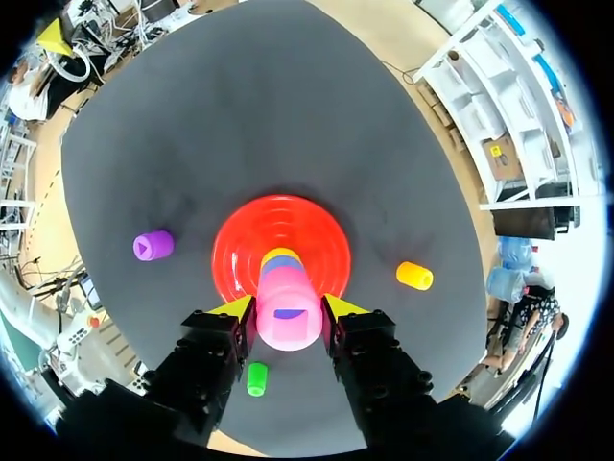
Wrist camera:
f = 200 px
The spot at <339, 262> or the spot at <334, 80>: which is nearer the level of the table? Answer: The spot at <334, 80> is lower.
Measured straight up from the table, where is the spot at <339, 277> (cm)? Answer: It's 2.5 cm up.
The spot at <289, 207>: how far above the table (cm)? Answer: Its height is 2.3 cm.
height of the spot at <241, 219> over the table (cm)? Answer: It's 2.2 cm up.
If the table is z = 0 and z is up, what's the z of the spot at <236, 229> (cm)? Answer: It's 2.2 cm up.
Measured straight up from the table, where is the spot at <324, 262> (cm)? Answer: It's 2.6 cm up.
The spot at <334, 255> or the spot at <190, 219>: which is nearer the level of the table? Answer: The spot at <190, 219> is lower.
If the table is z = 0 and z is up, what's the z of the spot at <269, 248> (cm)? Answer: Its height is 2.5 cm.
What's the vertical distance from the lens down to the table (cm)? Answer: The camera is at 25.2 cm.
